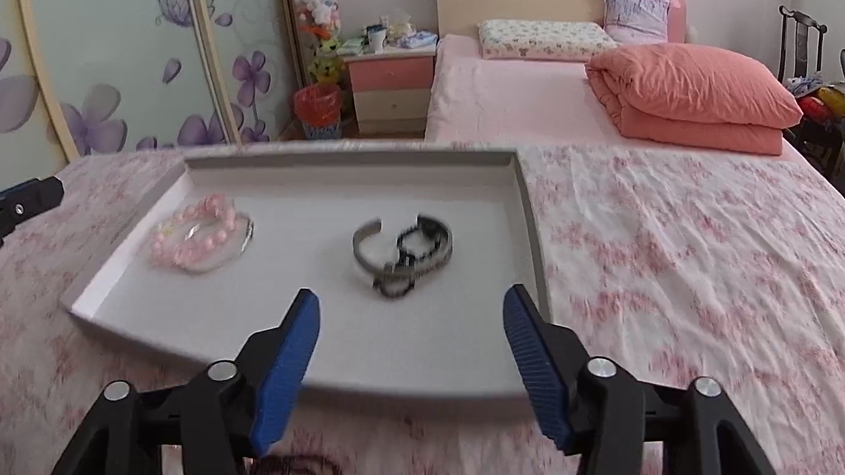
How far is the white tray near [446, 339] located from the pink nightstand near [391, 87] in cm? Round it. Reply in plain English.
The distance of the white tray near [446, 339] from the pink nightstand near [391, 87] is about 185 centimeters.
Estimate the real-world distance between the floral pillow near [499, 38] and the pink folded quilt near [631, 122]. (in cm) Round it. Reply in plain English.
Measured in 3D, the distance from the floral pillow near [499, 38] to the pink folded quilt near [631, 122] is 85 centimeters.
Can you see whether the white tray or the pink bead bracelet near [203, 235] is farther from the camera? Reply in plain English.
Of the two, the white tray and the pink bead bracelet near [203, 235], the farther is the pink bead bracelet.
